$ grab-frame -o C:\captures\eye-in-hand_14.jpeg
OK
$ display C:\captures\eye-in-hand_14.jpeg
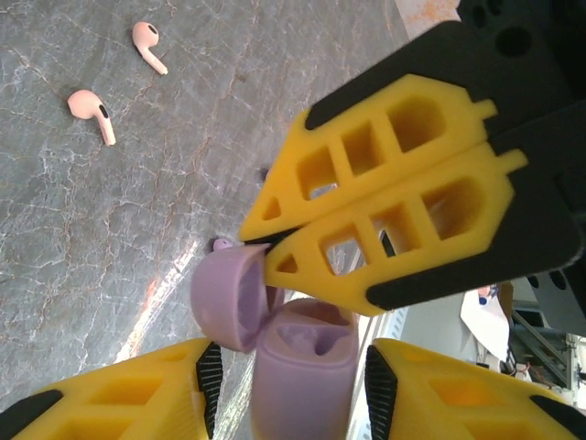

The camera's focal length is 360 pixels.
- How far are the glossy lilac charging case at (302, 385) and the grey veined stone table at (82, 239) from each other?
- 0.19 m
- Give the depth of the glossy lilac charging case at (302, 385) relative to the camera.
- 0.06 m
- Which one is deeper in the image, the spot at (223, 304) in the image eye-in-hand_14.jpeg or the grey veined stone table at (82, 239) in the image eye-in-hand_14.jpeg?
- the grey veined stone table at (82, 239) in the image eye-in-hand_14.jpeg
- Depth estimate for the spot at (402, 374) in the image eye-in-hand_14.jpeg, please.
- 0.07 m
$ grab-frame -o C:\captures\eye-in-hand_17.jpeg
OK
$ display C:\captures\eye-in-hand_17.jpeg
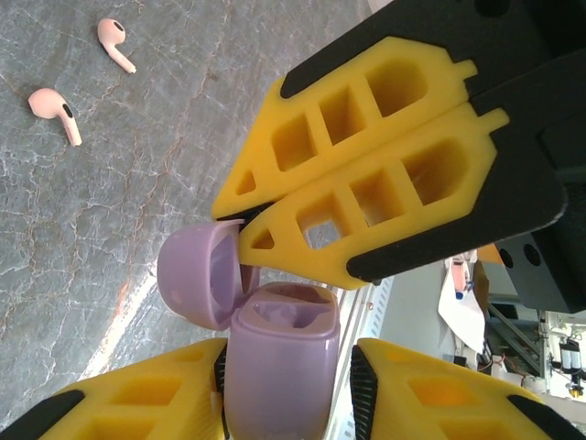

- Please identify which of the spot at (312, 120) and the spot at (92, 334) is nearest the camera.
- the spot at (312, 120)
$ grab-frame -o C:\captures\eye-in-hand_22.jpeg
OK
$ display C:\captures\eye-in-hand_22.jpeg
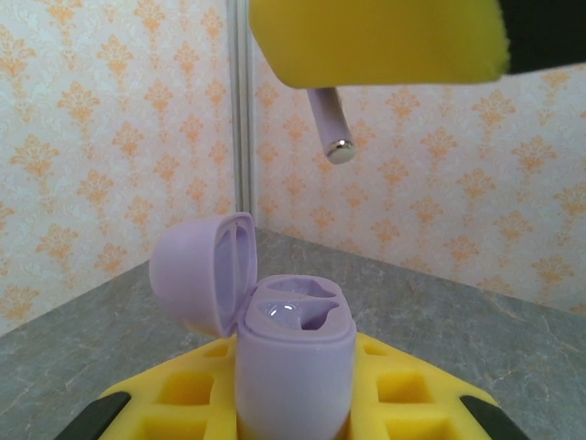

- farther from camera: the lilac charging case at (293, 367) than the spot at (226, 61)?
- no
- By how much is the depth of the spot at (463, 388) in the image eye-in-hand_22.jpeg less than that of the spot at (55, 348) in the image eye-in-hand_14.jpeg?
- 0.13 m
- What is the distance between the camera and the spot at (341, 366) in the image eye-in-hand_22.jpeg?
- 0.05 m
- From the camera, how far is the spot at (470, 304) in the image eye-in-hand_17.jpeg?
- 0.83 m
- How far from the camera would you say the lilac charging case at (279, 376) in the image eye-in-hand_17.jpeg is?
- 0.06 m
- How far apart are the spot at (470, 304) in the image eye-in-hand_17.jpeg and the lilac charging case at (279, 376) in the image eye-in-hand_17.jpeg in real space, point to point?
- 0.89 m
